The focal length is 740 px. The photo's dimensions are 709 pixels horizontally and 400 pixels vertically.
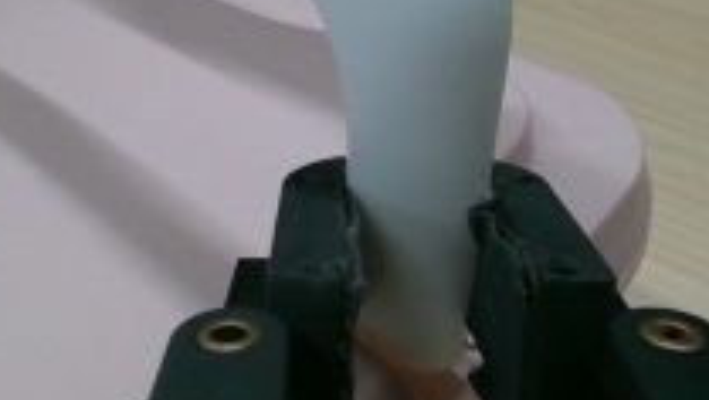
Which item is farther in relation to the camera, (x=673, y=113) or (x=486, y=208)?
(x=673, y=113)

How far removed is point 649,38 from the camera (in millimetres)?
389

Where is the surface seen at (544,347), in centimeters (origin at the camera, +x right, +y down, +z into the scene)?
(1.9, 1.5, 7.6)

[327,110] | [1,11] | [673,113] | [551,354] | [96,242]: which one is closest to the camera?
[551,354]

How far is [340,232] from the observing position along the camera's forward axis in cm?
8.5

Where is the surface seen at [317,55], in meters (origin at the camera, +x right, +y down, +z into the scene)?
(-0.010, -0.038, 0.191)

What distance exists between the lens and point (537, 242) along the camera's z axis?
3.22 inches

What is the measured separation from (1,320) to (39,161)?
0.050 metres

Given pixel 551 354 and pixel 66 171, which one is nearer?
pixel 551 354

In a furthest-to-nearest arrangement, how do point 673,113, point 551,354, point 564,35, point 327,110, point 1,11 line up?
point 564,35, point 673,113, point 1,11, point 327,110, point 551,354

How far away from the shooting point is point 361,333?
0.113 m

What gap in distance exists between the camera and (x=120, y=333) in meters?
0.126

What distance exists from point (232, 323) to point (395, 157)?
0.098 feet

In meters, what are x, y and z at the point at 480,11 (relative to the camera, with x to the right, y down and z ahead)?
(0.014, -0.021, 0.080)

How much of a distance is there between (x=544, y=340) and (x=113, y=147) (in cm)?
12.5

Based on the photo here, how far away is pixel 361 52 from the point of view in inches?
3.33

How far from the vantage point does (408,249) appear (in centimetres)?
9.6

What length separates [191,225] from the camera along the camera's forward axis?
15.2 centimetres

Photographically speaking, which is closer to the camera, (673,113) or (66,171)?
(66,171)

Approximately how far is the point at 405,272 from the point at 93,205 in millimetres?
89

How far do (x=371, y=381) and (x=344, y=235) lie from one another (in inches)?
1.36

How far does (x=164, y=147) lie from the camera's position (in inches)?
6.72
